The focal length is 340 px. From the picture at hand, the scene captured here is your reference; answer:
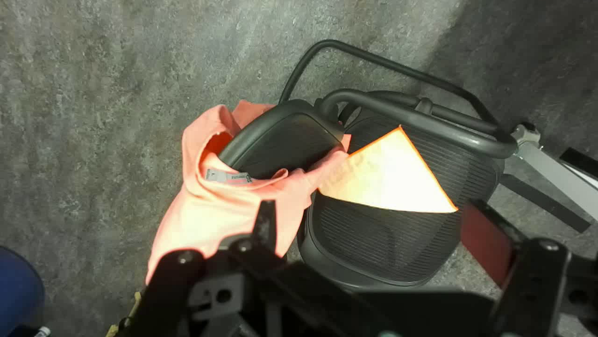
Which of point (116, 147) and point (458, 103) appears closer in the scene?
point (458, 103)

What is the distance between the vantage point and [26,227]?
1.853 meters

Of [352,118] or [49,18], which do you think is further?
[49,18]

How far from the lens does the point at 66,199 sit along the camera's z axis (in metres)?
1.729

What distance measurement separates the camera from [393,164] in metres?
0.864

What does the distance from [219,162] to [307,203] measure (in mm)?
177

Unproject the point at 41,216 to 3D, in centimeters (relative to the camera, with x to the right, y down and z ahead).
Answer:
(-136.1, 24.0, 180.4)

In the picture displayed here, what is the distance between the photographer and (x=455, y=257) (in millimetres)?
1448

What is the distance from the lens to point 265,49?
1.271m

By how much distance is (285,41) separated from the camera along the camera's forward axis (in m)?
1.248

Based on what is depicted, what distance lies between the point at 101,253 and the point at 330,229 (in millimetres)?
1465

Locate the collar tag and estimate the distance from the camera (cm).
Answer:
(229, 176), 37.7 cm

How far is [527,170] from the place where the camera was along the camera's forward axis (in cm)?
126.2

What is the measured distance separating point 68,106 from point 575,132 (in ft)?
6.588

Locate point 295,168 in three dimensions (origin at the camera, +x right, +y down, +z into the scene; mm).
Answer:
(-8, -3, 530)

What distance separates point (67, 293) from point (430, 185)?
2177 mm

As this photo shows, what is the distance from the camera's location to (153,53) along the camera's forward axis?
1350mm

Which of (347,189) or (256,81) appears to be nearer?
(347,189)
